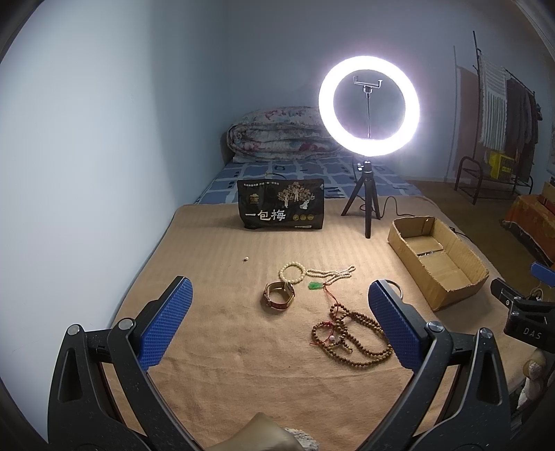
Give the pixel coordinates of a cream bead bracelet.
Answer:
[293,272]

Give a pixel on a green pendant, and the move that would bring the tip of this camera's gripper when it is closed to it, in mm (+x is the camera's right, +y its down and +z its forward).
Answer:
[315,285], offset (75, 101, 286)

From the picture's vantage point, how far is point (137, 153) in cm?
46.1

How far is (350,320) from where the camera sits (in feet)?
1.101

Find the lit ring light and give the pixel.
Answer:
(369, 106)

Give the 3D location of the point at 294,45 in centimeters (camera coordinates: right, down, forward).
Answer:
(12.6, -134.8, 126.6)

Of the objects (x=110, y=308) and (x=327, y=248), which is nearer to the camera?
(x=110, y=308)

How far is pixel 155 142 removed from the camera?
21.49 inches

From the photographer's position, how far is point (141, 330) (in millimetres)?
64

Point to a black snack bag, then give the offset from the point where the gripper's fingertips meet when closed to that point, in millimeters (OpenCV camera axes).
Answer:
[282, 205], offset (11, -72, 449)

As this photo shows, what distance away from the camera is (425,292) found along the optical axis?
1.111 feet

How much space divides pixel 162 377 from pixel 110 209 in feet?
1.189

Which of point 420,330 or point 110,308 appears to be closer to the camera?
point 420,330

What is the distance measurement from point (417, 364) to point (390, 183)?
1020 mm

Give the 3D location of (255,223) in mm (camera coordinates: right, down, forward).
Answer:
(-63, 14, 603)

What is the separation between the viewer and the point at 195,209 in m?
0.712

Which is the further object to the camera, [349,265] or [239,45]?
[239,45]

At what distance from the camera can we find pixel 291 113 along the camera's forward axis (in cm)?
115.5

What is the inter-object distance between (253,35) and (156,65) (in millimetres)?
1231

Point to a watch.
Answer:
(279, 295)

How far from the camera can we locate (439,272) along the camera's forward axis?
1.281ft

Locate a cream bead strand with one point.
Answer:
(333, 272)

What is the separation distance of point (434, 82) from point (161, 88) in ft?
7.229
